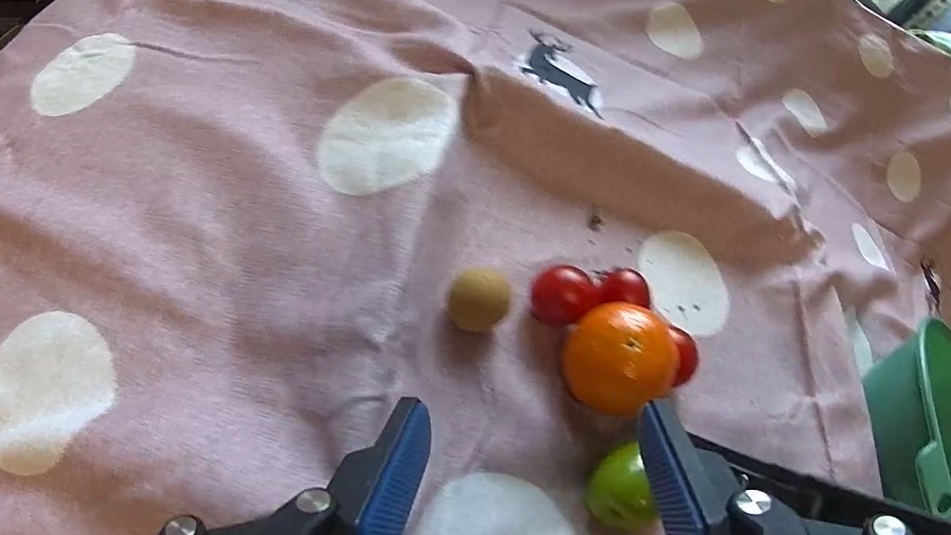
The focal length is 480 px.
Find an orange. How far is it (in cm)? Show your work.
Location: (620, 357)
Edge pixels: (564, 345), (675, 373)
Size in the image = sqrt((675 - 564)**2 + (373 - 345)**2) = 114 px
Physical size ~ 4.6 cm
Depth = focal length * physical size / size in the image = 480 * 4.6 / 114 = 19.4 cm
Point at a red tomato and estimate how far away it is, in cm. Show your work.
Location: (564, 294)
Edge pixels: (534, 315), (587, 274)
Size in the image = sqrt((587 - 534)**2 + (315 - 274)**2) = 67 px
Physical size ~ 2.9 cm
Depth = focal length * physical size / size in the image = 480 * 2.9 / 67 = 20.8 cm
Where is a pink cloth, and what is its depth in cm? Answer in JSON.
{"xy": [452, 20], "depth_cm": 26.2}
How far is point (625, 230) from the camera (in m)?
0.269
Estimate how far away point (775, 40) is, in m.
0.463
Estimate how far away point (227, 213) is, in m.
0.165
